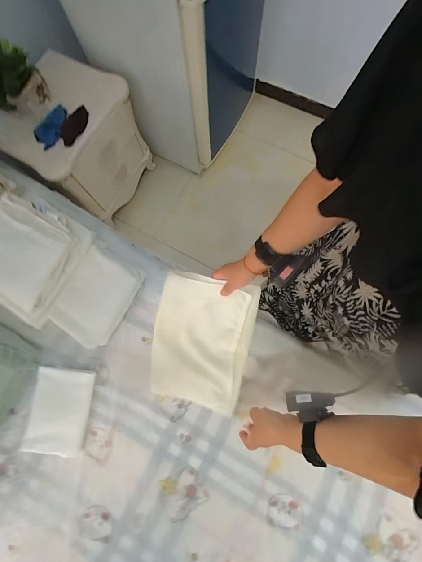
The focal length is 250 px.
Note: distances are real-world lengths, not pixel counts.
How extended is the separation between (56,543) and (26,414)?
0.314 m

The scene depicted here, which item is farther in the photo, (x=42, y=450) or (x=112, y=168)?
(x=112, y=168)

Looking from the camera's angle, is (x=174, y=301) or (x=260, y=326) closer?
(x=174, y=301)

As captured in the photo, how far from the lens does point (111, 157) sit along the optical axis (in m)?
1.005

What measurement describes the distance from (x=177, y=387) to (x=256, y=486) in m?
0.315

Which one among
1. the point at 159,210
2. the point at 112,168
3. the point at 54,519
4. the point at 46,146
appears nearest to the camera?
the point at 54,519

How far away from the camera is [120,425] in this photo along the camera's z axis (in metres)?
0.677

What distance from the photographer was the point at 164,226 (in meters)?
1.213

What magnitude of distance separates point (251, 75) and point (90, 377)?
59.91 inches

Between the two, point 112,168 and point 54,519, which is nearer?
point 54,519

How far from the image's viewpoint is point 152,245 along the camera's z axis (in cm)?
123.2

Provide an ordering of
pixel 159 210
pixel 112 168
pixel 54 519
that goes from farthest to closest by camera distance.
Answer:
pixel 159 210 → pixel 112 168 → pixel 54 519

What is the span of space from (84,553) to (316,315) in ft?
2.669

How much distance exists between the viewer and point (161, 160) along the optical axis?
4.021 ft

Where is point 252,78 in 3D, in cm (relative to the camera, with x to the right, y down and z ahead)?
(21.5, -104.0, 129.9)

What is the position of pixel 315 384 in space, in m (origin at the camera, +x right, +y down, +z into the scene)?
(0.274, 0.272, 0.661)

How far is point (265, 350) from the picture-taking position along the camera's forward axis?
0.690 m

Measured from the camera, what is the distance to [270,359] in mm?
686

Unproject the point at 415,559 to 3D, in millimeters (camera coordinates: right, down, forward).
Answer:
(474, 647, 586)

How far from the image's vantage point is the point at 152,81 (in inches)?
38.68

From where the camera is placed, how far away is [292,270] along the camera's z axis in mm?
454

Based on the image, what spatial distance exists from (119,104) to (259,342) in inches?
38.02

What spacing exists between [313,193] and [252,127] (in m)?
1.126
